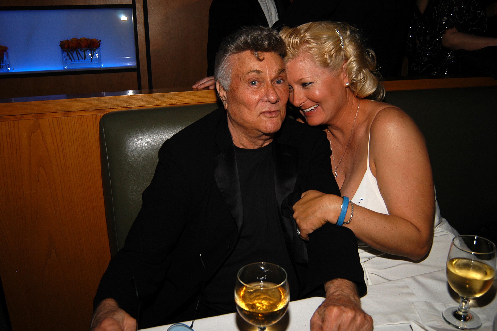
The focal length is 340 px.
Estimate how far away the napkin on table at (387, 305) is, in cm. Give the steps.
Edges: (361, 300), (418, 300)
Physical size: about 14.4 cm
Size in pixels = 418 - 361 = 57 px
Distance from the camera = focal length * physical size / size in pixels = 340 * 14.4 / 57 = 85.9 cm
